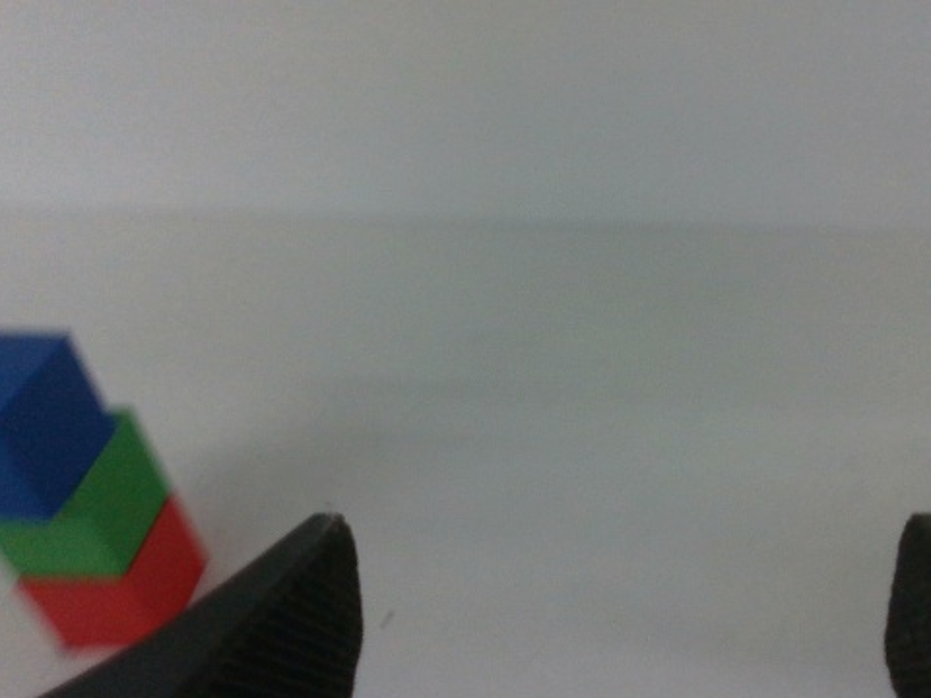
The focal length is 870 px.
(1) How far are the gripper fingertips from the green cube at [84, 543], in centimetres? Leave out the unit.
Solution: 30.6
(2) What is the projected distance from the fingertips to the blue cube at [32, 417] along the approach direction, in centimetres? Leave out the unit.
Solution: 18.5
(3) In order to align with the blue cube at [32, 417], should the arm translate left or right?
Solution: left
